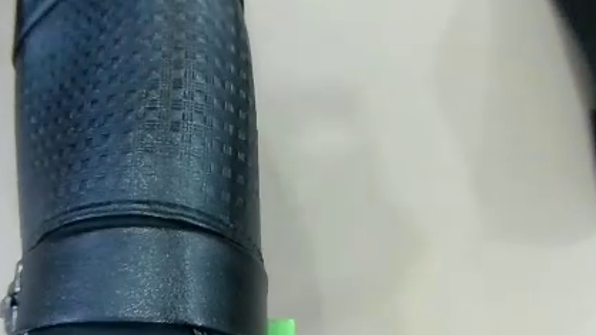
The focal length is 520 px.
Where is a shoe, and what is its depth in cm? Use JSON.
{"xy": [140, 314], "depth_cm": 10.5}
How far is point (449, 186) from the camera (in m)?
0.284
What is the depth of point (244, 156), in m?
0.129
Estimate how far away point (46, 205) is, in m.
0.119
